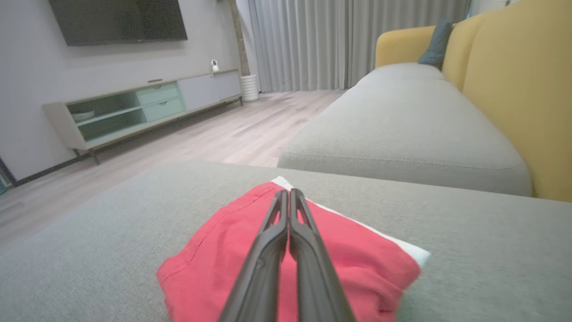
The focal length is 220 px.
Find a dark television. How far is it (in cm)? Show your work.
Location: (118, 20)
Opposite edges: (57, 23), (183, 23)
Size in the image = 183 - 57 = 126 px
Actual size ≈ 116.8 cm
Distance = focal length · actual size / size in the image = 220 · 116.8 / 126 = 203.9 cm
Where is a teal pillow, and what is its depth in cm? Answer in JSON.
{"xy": [432, 42], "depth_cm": 179.9}
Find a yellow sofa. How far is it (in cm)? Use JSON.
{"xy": [519, 89], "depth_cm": 53.3}
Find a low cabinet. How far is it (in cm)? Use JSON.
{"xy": [148, 108], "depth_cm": 198.5}
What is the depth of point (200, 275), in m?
0.159
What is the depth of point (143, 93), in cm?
192.8
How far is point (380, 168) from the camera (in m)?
0.481
